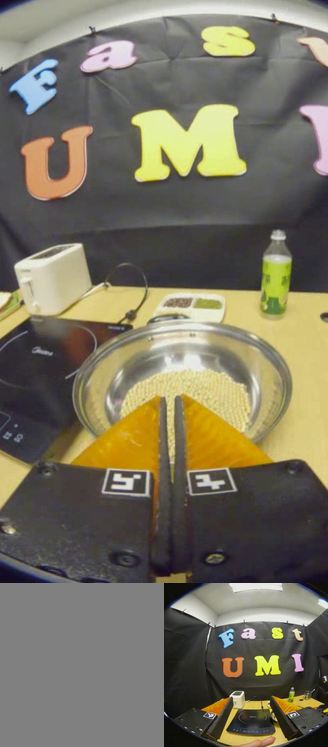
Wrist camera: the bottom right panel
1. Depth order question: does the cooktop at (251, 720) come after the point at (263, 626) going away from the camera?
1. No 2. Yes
1
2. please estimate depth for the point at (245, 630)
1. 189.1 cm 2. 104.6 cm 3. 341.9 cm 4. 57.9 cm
2
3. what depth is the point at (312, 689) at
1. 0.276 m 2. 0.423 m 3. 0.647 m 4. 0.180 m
3
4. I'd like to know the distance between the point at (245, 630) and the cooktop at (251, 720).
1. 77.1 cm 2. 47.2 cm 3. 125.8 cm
3
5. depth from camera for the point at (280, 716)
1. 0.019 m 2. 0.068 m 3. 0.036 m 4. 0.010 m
2
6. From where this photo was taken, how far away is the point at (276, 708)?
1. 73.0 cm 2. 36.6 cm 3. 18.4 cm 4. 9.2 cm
4
